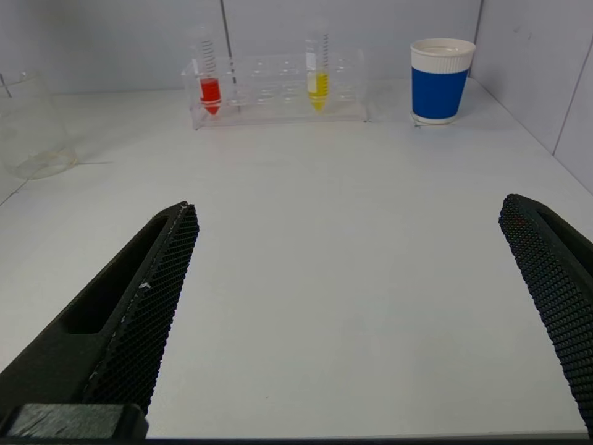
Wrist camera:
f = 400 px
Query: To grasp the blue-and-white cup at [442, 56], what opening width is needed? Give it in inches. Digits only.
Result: 2.5
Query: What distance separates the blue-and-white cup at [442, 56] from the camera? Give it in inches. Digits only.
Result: 18.2
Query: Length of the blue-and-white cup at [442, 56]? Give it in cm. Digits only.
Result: 11.0
